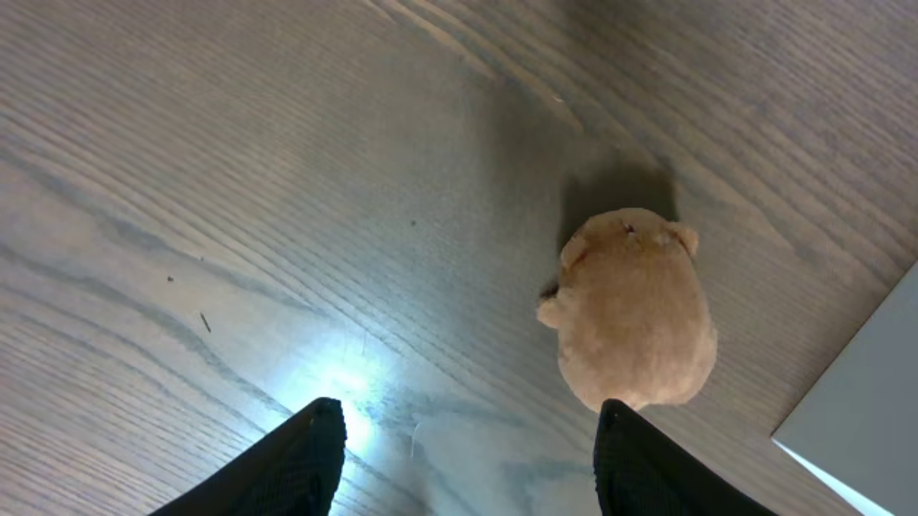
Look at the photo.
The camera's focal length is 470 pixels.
From the hand's current position, the brown plush toy is to the right.
The axial distance from the jaws to the brown plush toy is 116 mm.
